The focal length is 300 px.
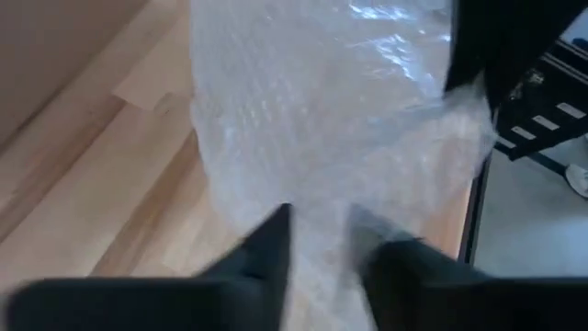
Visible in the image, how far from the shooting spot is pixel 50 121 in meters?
0.270

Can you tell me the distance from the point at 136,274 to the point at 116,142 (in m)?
0.123

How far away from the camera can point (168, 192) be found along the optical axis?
10.82 inches

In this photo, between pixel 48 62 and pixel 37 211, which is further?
pixel 48 62

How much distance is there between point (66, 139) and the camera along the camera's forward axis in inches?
10.57

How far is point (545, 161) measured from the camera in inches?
60.97

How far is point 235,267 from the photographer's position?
0.201ft

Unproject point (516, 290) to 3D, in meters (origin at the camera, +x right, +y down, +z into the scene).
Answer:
(0.026, 0.015, 0.035)

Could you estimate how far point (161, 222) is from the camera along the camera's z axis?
0.264m

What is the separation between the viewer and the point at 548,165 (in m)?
1.543

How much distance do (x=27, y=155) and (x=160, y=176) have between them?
0.110 meters

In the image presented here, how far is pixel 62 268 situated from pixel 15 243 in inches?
1.62

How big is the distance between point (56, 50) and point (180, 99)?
12.9cm

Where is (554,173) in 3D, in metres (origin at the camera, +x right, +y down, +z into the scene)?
(1.350, 0.026, 1.539)

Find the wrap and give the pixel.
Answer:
(321, 221)

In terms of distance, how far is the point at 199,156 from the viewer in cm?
29.4

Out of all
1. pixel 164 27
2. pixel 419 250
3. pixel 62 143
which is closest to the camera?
pixel 419 250

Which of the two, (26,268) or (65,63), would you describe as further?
(65,63)
